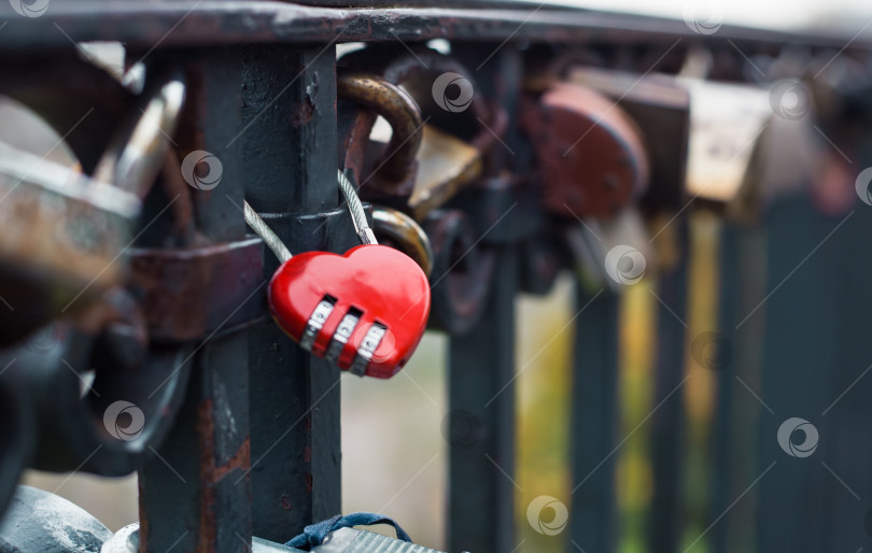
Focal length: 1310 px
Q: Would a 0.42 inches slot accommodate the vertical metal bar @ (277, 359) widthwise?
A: no
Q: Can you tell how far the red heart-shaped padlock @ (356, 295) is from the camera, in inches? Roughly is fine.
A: 13
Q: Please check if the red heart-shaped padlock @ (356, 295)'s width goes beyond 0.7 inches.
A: yes
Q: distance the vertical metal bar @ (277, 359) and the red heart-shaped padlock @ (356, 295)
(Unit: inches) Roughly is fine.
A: 2
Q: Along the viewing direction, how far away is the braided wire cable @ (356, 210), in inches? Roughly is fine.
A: 14
